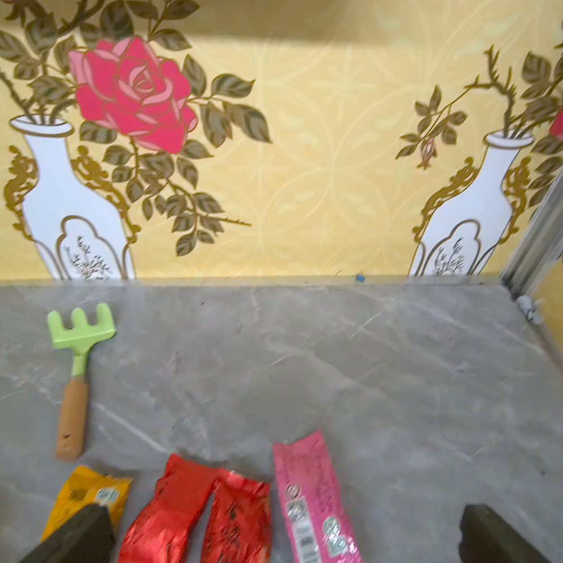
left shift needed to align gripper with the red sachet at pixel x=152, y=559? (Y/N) Y
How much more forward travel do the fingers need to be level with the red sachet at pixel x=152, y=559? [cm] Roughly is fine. 13 centimetres
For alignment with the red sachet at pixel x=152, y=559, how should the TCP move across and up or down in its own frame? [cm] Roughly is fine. left: 11 centimetres, down: 22 centimetres
